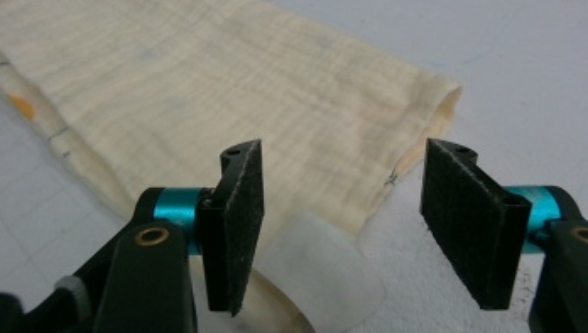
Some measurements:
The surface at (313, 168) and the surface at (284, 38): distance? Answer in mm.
That's roughly 99 mm.
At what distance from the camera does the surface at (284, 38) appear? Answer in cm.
The depth is 22.4 cm.
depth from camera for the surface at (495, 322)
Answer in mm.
Its depth is about 128 mm.
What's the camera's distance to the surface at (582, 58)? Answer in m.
Looks like 0.213 m.
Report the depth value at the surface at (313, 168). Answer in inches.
Approximately 6.6 in.
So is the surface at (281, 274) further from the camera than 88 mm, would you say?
Yes.
